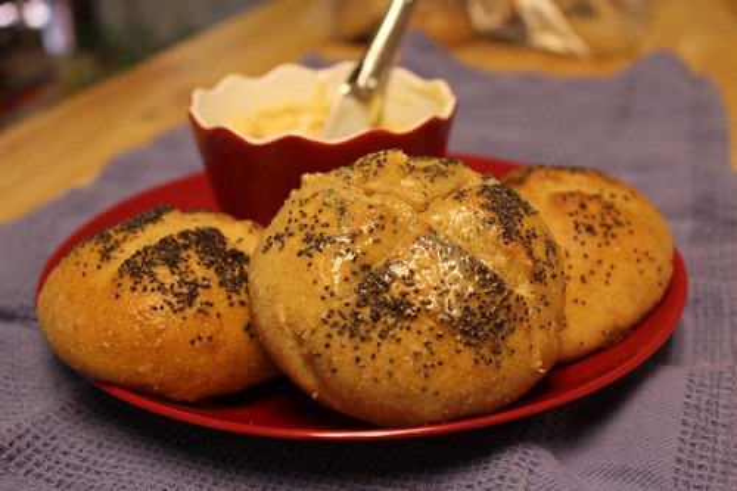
What's the minimum gripper opening that fits around the crusty bread roll @ 409,289 in cm? A rough figure will do.

Approx. 9 centimeters

What does the scalloped ramekin rim @ 325,77 measure lengthwise in cm? A rough figure will do.

Approx. 11 centimeters

How far from the crusty bread roll @ 409,289 is the red plate @ 330,425 in cm? A rough figure will do.

Approx. 5 centimeters

